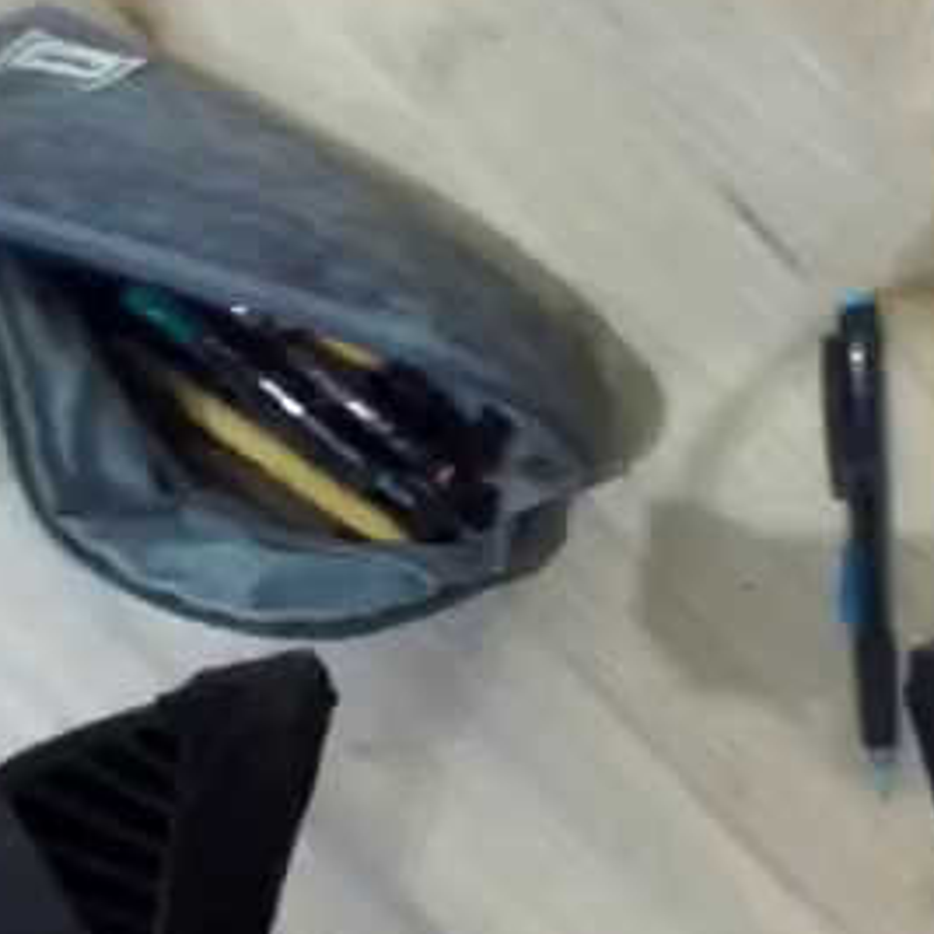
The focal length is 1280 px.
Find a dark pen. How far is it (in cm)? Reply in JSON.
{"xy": [855, 344], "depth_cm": 35.0}
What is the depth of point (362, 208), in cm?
34.0
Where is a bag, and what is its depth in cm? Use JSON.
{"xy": [78, 166], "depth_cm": 32.0}
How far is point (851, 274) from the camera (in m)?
0.35
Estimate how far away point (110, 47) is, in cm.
36.6
